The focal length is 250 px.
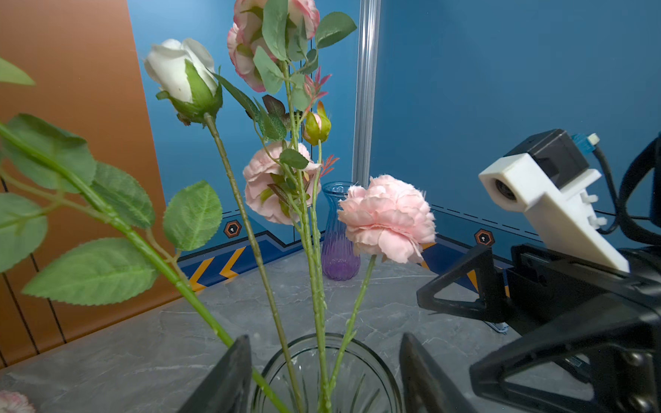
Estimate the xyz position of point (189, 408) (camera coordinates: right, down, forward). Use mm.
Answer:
(-34, 45, 60)

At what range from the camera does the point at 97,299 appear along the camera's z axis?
130 millimetres

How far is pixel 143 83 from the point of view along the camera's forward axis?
462 millimetres

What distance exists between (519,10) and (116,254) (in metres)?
0.736

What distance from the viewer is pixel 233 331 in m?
0.491

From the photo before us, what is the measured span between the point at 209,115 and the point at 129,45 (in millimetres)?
407

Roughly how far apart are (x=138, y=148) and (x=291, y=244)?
0.454m

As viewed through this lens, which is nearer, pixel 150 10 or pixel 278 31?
pixel 278 31

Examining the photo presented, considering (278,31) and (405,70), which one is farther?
(405,70)

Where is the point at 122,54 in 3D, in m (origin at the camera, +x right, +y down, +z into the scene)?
(-0.364, -0.248, 0.433)

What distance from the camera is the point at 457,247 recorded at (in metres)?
0.699

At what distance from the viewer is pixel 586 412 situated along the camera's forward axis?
12.4 centimetres

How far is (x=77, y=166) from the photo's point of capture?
0.128m

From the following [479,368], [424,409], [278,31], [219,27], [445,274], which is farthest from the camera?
[219,27]

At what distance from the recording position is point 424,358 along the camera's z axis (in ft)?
0.264

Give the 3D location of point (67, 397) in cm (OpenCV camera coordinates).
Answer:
(-39.1, 26.7, 36.8)

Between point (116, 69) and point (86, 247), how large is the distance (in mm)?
457

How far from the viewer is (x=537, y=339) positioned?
0.129 meters

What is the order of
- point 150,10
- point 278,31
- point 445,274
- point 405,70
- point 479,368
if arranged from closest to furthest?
1. point 479,368
2. point 278,31
3. point 445,274
4. point 150,10
5. point 405,70

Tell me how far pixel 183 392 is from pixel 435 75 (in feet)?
2.681

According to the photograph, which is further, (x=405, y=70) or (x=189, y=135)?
(x=405, y=70)

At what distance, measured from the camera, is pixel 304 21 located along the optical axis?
183 millimetres

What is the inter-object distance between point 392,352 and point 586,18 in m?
0.652
